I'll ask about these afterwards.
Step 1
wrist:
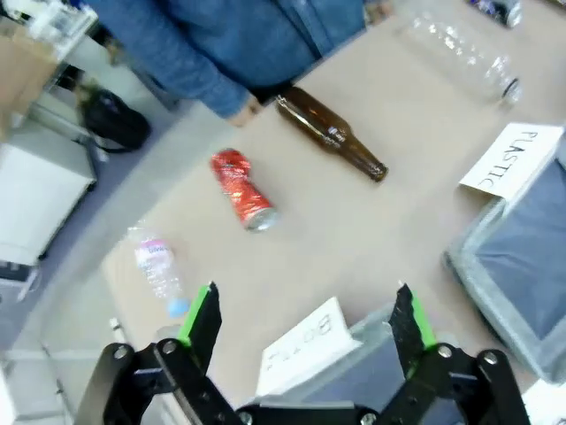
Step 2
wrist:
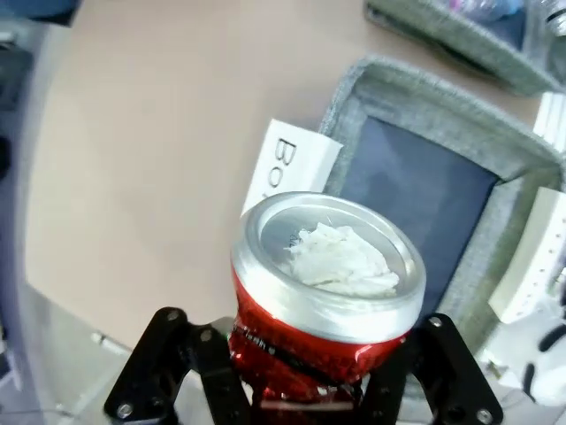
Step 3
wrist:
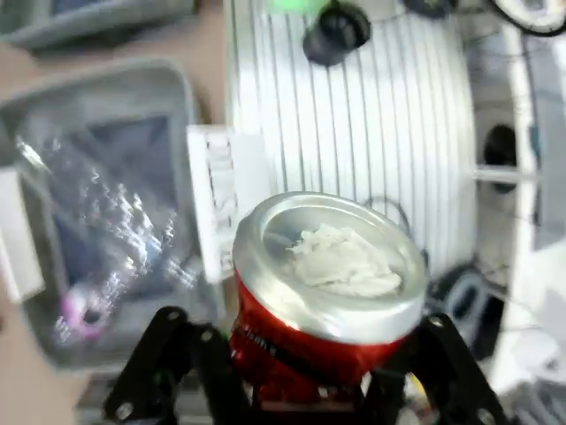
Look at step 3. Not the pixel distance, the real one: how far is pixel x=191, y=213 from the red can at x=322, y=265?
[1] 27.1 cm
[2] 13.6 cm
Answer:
[1] 27.1 cm
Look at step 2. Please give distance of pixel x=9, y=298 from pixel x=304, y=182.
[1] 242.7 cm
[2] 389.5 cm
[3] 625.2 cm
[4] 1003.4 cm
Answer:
[1] 242.7 cm
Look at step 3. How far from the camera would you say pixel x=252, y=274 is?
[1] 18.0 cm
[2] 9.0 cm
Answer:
[2] 9.0 cm
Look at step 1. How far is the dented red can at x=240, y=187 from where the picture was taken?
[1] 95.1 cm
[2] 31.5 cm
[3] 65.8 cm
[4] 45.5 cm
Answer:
[4] 45.5 cm
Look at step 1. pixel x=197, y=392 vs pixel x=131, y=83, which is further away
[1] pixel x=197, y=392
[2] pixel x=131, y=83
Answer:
[2] pixel x=131, y=83
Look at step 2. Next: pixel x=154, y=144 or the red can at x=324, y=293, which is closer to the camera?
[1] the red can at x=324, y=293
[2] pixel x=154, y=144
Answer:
[1] the red can at x=324, y=293
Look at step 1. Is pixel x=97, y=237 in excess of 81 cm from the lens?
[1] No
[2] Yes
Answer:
[2] Yes
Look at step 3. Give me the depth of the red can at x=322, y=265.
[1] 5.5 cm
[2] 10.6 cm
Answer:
[2] 10.6 cm
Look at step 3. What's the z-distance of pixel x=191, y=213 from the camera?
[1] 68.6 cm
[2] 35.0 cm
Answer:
[2] 35.0 cm
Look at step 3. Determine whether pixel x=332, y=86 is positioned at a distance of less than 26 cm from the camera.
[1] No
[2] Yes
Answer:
[1] No
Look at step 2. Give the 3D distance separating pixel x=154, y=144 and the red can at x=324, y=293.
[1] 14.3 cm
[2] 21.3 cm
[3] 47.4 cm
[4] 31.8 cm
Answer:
[4] 31.8 cm
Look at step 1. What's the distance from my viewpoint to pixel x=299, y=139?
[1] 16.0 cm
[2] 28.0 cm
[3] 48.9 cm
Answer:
[3] 48.9 cm
